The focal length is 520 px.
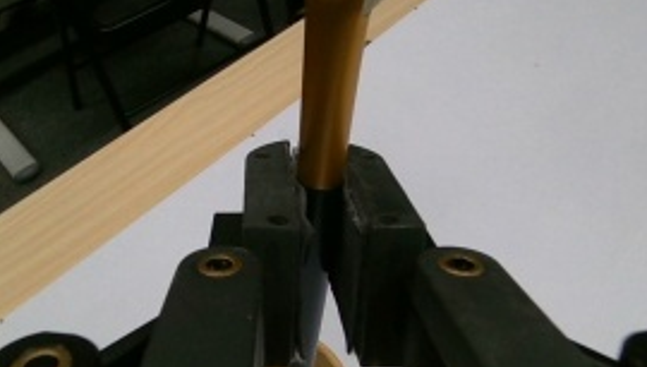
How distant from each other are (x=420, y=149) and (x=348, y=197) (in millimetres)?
266

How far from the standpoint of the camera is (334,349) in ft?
0.857

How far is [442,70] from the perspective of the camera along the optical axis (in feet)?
1.349

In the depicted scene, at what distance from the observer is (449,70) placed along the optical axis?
41.1 cm

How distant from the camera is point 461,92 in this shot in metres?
0.393

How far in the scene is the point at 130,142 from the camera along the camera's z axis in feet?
1.316

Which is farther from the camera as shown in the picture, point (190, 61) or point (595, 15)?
point (190, 61)

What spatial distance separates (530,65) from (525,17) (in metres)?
0.070

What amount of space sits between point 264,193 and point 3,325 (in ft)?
0.855

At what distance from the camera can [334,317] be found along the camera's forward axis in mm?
274

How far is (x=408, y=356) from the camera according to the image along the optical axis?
86mm

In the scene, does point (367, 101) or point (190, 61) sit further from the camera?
point (190, 61)

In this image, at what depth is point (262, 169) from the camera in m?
0.101

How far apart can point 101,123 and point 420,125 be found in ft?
4.009

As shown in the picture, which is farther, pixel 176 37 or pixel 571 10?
pixel 176 37

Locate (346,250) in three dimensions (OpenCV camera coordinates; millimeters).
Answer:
(4, 12, 93)

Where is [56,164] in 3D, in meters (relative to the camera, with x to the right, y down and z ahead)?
(-0.686, -0.049, 1.277)

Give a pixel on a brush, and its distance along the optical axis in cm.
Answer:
(331,80), 8.6 cm
